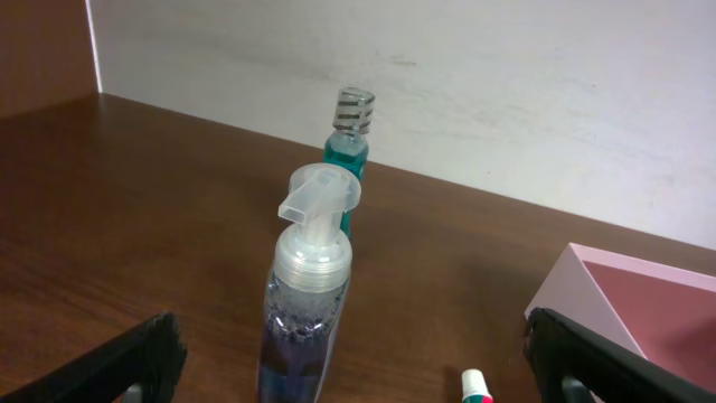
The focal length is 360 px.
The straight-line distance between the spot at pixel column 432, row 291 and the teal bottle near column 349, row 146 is 17 centimetres.
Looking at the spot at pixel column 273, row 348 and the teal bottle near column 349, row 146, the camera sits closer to the spot at pixel column 273, row 348.
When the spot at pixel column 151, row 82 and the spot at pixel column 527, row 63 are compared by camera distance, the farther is the spot at pixel column 151, row 82.
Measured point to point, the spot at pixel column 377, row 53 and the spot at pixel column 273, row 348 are 48 centimetres apart.
